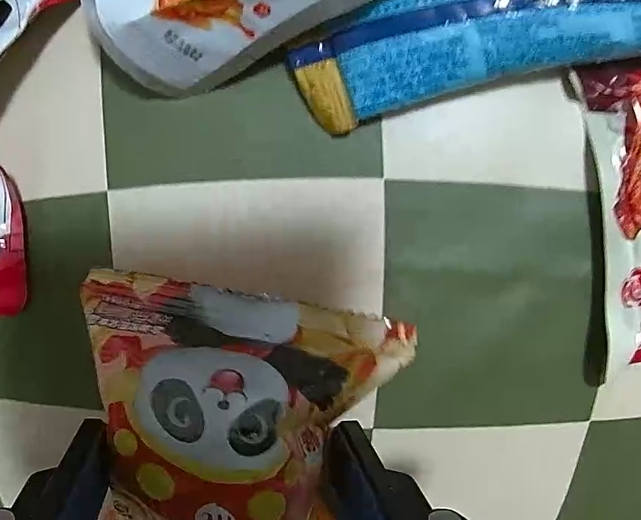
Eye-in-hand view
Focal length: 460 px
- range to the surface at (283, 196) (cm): 12.9
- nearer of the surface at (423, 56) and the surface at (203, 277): surface at (423, 56)
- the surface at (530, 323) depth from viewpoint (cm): 13.6
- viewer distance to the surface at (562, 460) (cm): 14.6
